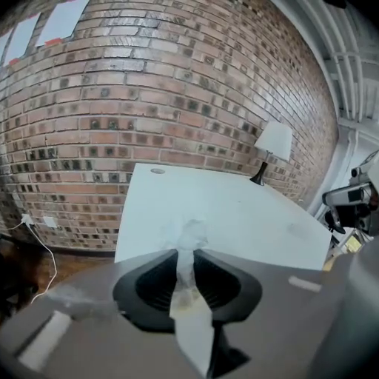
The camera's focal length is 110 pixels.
distance from camera to the point at <155, 167>? No need to be exact.
0.46 m
Estimate the real-world distance between the point at <155, 167> and the white-shaded lamp at <273, 144>. No need to be exact.
0.59 m
What's the distance from my viewpoint to the point at <267, 237>? No need to be exact.
0.22 m
farther from camera: the point at <259, 229> or the white-shaded lamp at <273, 144>?
The white-shaded lamp at <273, 144>
which of the point at <223, 199> and the point at <130, 148> does the camera see from farther away
The point at <130, 148>
